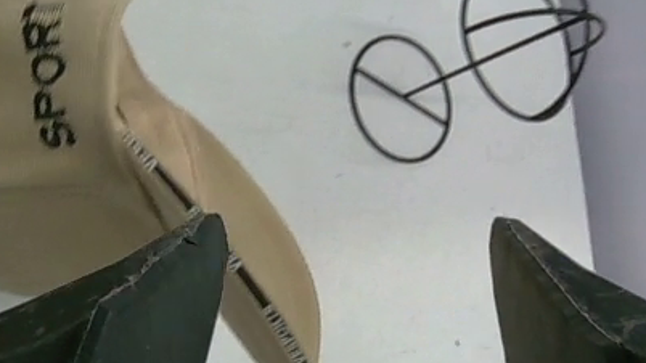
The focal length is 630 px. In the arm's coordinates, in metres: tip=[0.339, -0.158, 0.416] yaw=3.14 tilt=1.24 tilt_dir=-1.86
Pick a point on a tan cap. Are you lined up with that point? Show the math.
Tan cap: at (34, 158)
Going straight down, the gripper lands at: (22, 288)
Gap right in the image ≈ -0.053 m
Gap up in the image ≈ 0.029 m
Image right, in the arm's axes = (cos(yaw), sin(yaw)) = (cos(3.14), sin(3.14)) = (-1.000, 0.002)
Image up, in the arm's axes = (-sin(yaw), cos(yaw)) = (-0.002, -1.000)
Move = gap right * image right + gap up * image up = -0.053 * (-1.000, 0.002) + 0.029 * (-0.002, -1.000) = (0.053, -0.029) m
Target = tip + move = (0.339, -0.158) + (0.053, -0.029) = (0.392, -0.187) m
Length of the move = sqrt(0.053^2 + (-0.029)^2) = 0.060 m
Lined up (within 0.02 m)? 0.060 >= 0.02, so no
